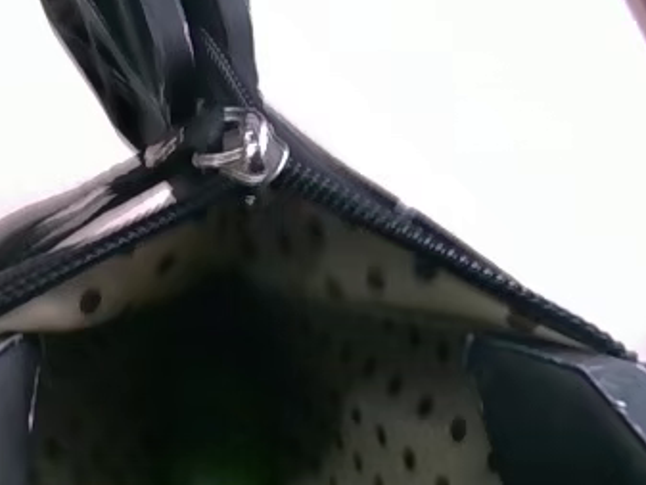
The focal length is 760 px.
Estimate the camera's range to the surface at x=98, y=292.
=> Around 8.6 cm.
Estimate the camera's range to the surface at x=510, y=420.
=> Around 8.8 cm.
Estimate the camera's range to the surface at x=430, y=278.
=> Around 9.4 cm.
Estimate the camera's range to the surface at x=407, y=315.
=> Around 10.0 cm.
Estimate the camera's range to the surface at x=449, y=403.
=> Around 10.0 cm.
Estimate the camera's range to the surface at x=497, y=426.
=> Around 9.1 cm.
